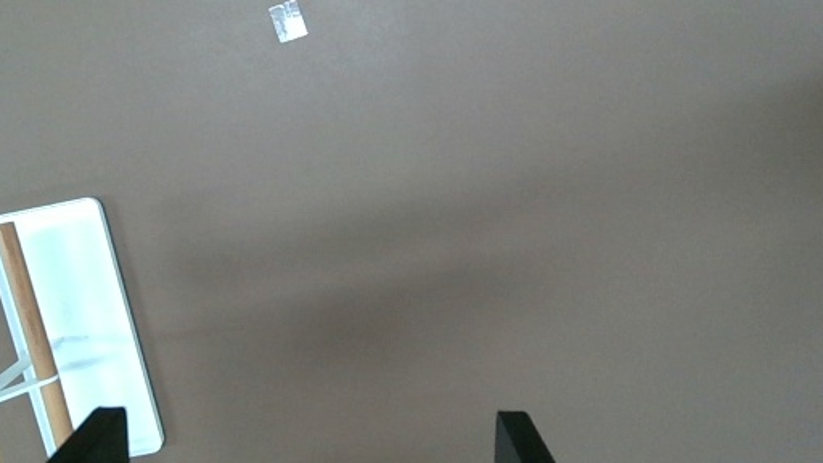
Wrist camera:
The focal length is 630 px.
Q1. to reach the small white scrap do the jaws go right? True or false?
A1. false

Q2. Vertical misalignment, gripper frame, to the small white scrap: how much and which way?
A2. up by 172mm

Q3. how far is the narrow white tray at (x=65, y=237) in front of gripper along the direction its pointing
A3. 372mm

